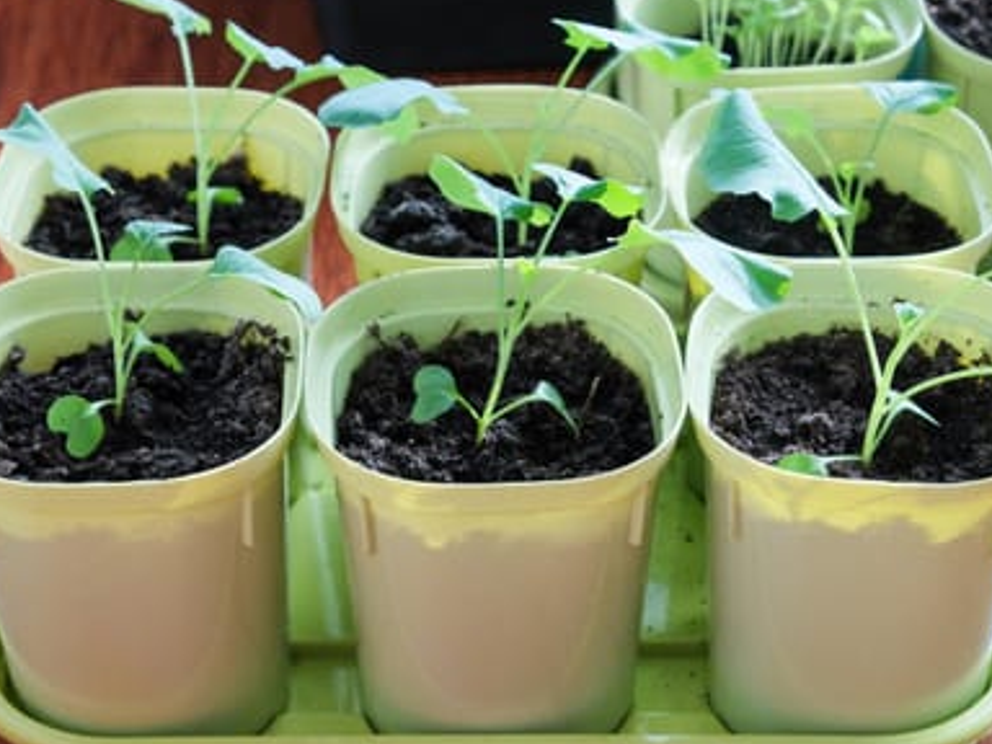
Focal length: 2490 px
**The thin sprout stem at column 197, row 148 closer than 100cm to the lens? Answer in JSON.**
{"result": true}

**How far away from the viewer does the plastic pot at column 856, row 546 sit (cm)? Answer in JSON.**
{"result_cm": 55.4}

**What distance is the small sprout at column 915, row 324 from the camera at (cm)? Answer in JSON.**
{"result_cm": 56.7}

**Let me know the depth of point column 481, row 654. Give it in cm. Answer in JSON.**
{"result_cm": 57.4}

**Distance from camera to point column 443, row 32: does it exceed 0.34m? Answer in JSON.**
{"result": true}

